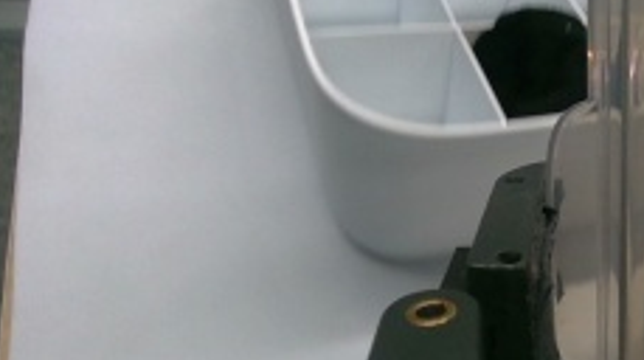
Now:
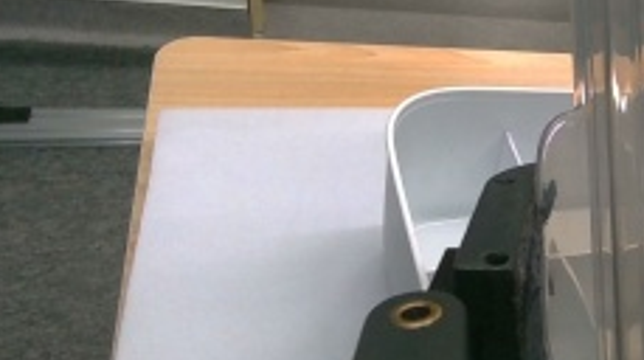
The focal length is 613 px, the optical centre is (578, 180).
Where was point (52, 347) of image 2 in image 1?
hidden
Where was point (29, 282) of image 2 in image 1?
out of view
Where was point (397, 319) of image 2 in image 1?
on the gripper
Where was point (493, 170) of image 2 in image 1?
out of view
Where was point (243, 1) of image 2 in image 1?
out of view
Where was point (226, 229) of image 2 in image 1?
out of view
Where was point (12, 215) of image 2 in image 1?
out of view
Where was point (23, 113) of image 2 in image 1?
out of view
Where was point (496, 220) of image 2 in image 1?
on the gripper
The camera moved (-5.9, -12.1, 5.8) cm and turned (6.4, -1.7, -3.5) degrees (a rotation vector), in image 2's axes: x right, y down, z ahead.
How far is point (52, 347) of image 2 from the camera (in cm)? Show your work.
Match in image 1: hidden, so can't triangulate
Estimated depth ≈ 79.1 cm
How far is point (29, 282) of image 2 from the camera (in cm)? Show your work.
Match in image 1: out of view, so can't triangulate
Estimated depth ≈ 84.0 cm
